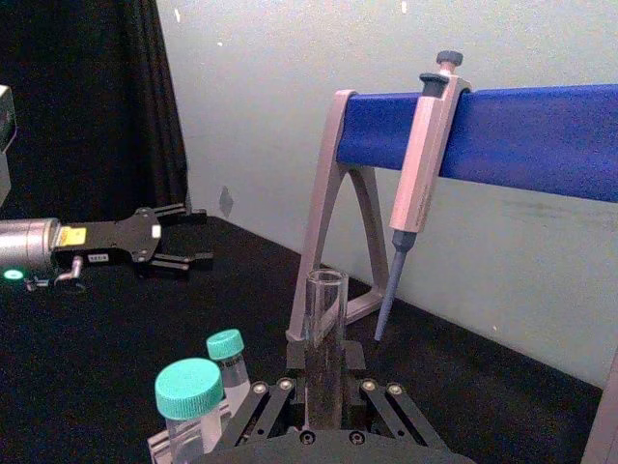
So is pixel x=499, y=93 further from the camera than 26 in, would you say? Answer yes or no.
No.
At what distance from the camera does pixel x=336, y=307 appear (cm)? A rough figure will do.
Roughly 14 cm.
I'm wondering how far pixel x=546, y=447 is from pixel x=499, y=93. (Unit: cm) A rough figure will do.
Roughly 28 cm.
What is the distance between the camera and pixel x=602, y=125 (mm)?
Roughly 221 mm.
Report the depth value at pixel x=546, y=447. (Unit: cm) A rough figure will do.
Roughly 30 cm.
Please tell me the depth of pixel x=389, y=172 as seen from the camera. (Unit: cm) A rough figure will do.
Roughly 50 cm.
